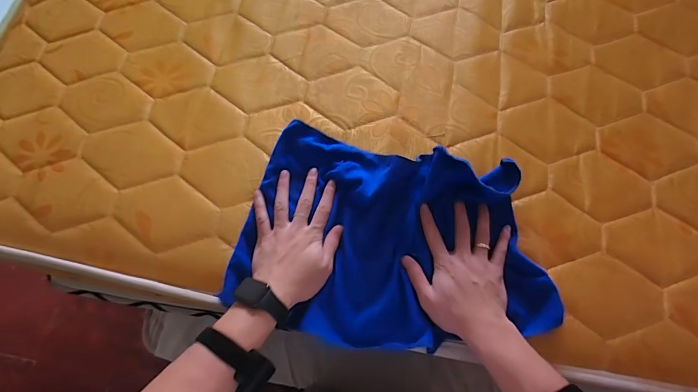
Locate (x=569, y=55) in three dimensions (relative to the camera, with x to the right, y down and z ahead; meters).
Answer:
(0.368, -0.234, 0.613)

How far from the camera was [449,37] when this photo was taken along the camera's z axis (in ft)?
2.019

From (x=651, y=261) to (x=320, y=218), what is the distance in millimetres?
454

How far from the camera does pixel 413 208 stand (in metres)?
0.507

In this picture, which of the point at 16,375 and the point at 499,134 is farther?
the point at 16,375

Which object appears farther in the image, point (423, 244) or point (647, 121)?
point (647, 121)

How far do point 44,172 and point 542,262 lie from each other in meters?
0.720

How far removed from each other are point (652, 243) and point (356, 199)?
409 millimetres

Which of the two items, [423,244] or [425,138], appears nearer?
[423,244]

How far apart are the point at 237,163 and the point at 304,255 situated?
0.181 m

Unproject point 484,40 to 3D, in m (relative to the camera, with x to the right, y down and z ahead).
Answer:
(0.228, -0.262, 0.617)

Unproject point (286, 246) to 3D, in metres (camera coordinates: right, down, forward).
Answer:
(-0.082, 0.065, 0.475)

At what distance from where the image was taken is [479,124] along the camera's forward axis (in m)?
0.562

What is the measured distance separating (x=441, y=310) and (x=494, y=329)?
6.3cm

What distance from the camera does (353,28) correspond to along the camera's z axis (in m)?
0.615

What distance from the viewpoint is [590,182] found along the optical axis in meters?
0.534

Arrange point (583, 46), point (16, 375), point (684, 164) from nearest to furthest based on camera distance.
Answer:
point (684, 164) → point (583, 46) → point (16, 375)

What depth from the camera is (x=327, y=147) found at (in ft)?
1.736

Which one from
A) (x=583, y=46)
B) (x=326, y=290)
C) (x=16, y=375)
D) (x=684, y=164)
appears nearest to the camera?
(x=326, y=290)

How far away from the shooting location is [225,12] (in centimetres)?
63.1

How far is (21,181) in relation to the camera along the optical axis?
53.0cm

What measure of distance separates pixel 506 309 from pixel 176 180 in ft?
1.593

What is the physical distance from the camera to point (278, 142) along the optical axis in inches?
20.90
